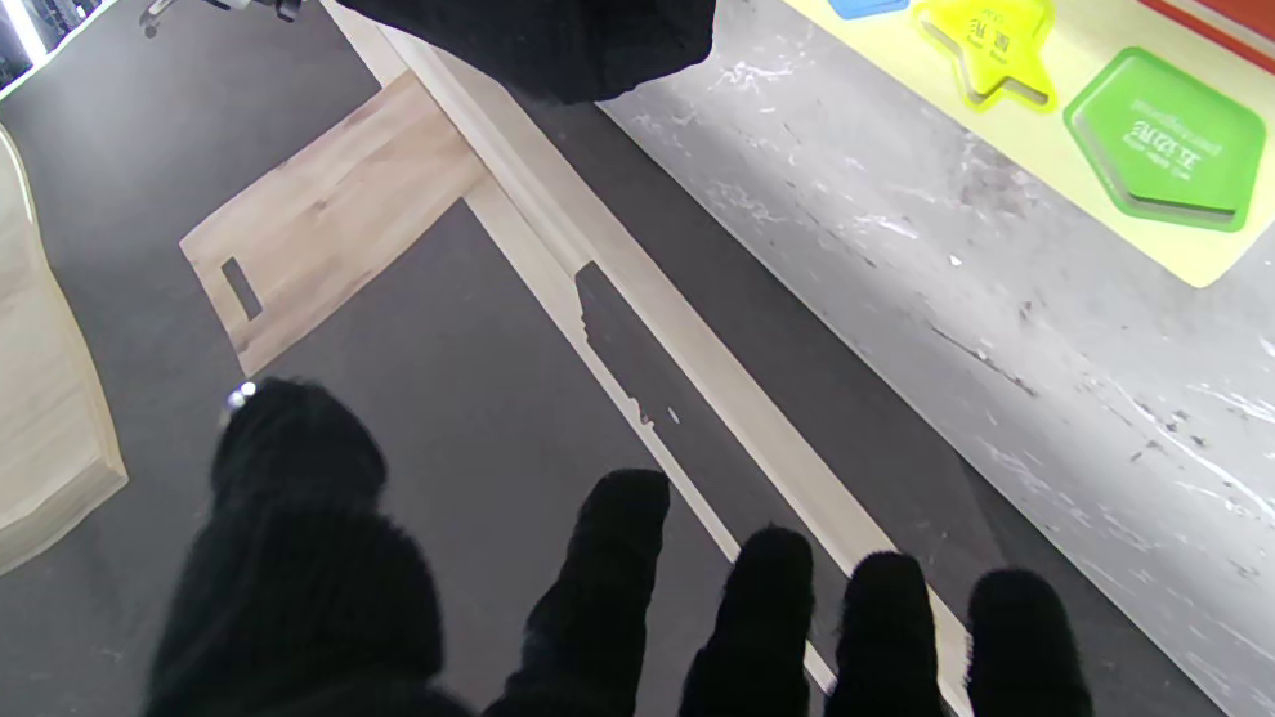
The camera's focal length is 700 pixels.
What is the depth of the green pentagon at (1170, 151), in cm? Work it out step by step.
Physical size ≈ 4.6 cm
Endpoints: (1076, 96), (1252, 199)
Size in pixels = √((1252 − 1076)² + (199 − 96)²) = 204 px
Distance from the camera = focal length × physical size / size in pixels = 700 × 4.6 / 204 = 15.8 cm
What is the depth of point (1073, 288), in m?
0.240
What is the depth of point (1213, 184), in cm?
16.1
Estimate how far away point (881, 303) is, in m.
0.403
